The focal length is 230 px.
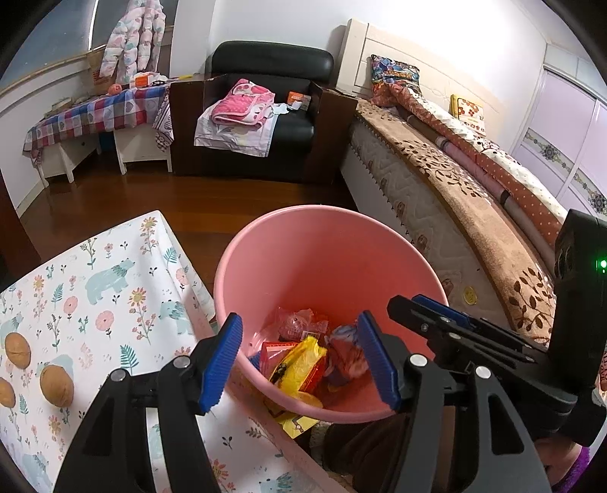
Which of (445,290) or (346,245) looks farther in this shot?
(445,290)

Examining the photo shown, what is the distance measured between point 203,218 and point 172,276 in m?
0.82

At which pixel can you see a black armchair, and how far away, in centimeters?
[266, 113], 94.2 centimeters

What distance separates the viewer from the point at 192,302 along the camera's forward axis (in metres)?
0.24

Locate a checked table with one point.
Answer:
(95,109)

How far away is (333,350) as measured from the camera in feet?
1.03

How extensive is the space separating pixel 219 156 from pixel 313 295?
3.312 feet

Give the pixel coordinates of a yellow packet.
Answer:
(300,364)

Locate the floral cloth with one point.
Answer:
(95,303)

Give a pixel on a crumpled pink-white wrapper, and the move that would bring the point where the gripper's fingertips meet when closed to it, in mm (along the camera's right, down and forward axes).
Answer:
(347, 355), offset (63, 98, 166)

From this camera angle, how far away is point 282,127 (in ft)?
3.22

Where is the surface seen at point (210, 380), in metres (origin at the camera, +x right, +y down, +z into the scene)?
(-0.032, 0.043, 0.069)

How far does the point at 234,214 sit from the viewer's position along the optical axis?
1.01 m

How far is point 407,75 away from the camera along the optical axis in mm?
1113

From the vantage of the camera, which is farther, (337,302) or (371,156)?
(371,156)

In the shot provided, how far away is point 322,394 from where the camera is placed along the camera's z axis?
0.966 feet

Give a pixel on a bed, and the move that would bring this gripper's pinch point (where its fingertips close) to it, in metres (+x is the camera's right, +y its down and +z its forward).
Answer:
(474,197), offset (0.475, -0.201, 0.367)

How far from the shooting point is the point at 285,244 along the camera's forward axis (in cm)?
27.0

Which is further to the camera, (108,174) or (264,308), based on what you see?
(108,174)

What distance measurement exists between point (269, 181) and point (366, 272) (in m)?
1.04

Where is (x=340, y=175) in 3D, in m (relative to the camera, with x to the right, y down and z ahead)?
(0.217, -0.466, 1.258)

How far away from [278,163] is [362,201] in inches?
18.63

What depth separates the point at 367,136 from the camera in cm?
91.5
